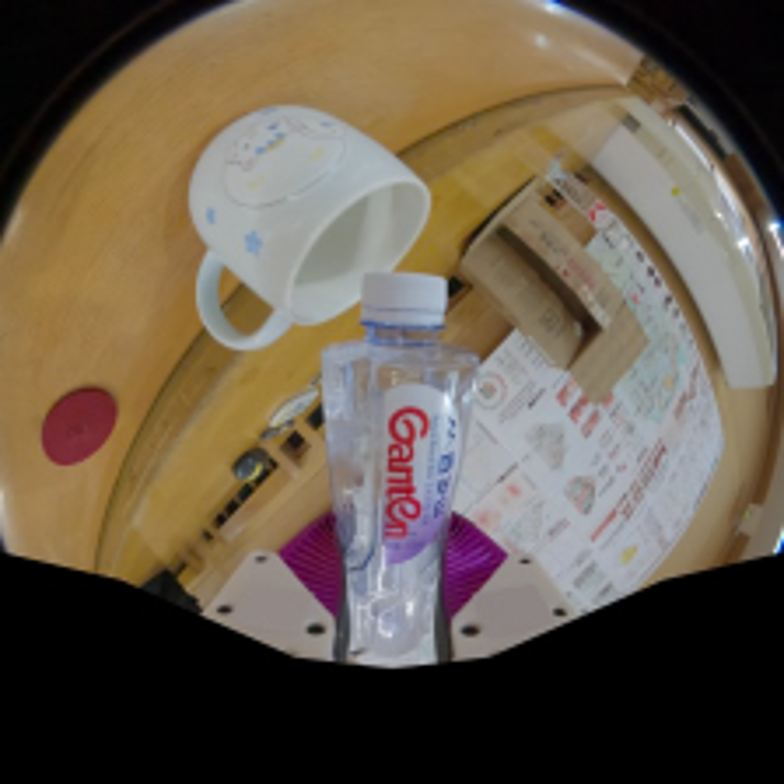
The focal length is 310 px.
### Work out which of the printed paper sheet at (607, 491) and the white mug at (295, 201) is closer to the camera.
the white mug

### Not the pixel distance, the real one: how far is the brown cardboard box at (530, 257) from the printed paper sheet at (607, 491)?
0.684 m

